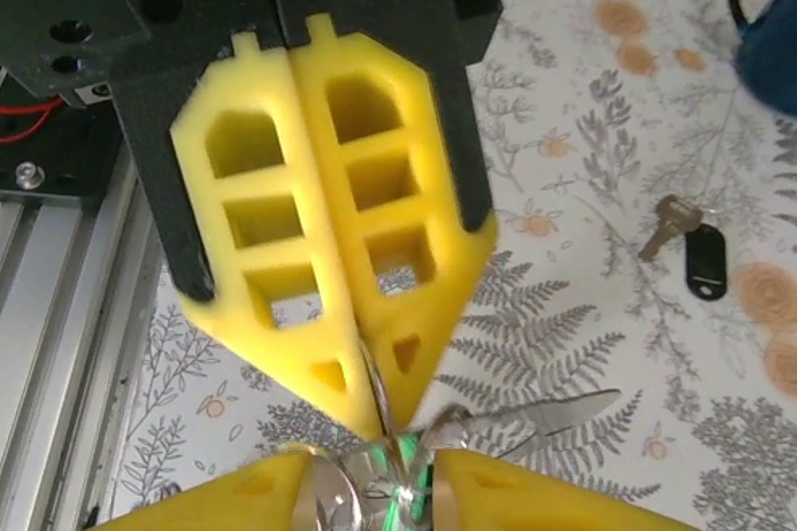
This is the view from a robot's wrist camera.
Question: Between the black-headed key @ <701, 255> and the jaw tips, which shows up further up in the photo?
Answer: The black-headed key @ <701, 255>.

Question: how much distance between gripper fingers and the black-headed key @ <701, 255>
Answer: About 31.0 cm.

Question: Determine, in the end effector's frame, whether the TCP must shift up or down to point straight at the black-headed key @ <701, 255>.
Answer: Down.

